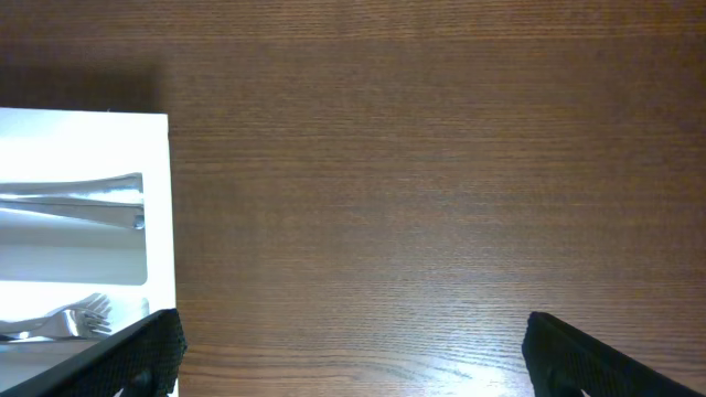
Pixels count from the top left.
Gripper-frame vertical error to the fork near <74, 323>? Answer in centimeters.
down: 14.2cm
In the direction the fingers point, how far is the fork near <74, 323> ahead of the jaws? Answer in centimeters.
14.6cm
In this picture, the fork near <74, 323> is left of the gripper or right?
left
